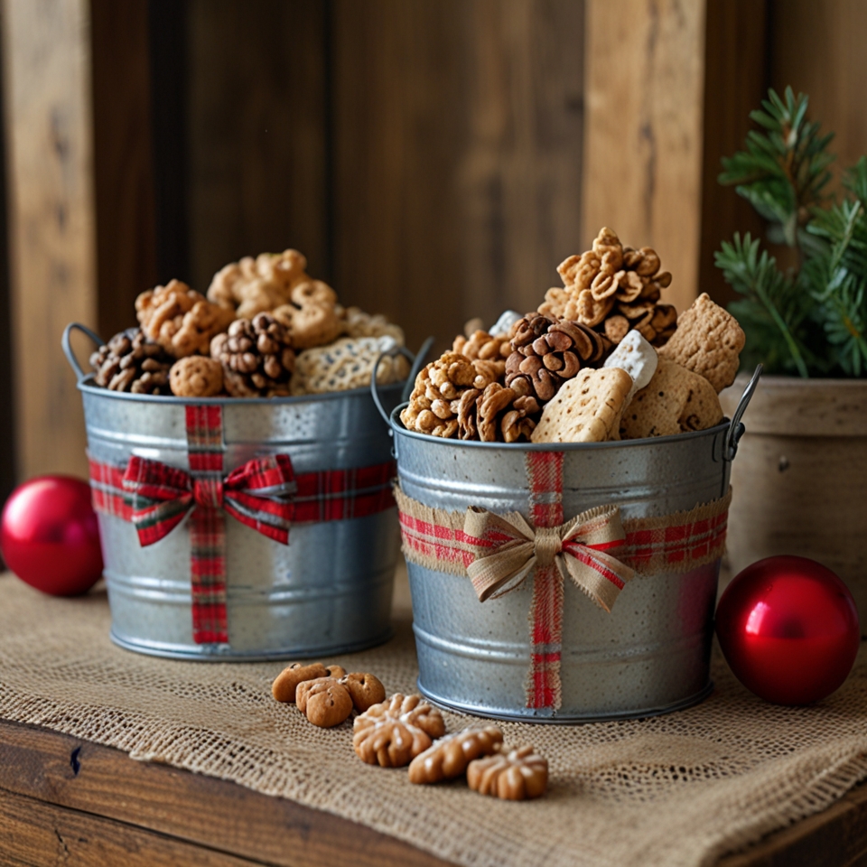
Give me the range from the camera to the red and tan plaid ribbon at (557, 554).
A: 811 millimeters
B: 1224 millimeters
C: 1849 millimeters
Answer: A
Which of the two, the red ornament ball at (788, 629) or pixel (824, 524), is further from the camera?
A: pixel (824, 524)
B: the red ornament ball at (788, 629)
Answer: A
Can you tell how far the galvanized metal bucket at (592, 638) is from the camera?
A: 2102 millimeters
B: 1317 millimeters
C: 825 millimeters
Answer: C
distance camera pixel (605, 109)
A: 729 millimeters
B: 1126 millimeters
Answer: B
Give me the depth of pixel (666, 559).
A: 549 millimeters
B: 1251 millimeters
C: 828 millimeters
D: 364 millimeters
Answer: C
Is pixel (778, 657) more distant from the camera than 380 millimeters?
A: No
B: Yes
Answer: B
